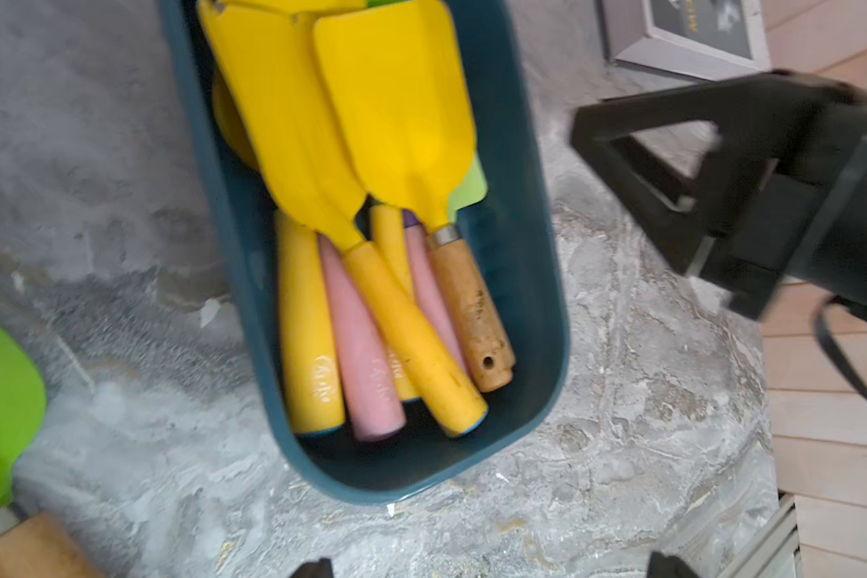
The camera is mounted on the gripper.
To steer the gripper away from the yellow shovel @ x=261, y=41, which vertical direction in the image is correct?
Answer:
Down.
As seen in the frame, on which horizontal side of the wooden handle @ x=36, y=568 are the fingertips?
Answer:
Right.
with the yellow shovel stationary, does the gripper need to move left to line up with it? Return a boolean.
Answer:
True
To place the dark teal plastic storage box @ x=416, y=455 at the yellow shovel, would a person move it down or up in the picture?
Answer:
Up.
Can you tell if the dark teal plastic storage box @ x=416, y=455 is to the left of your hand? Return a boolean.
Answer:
True
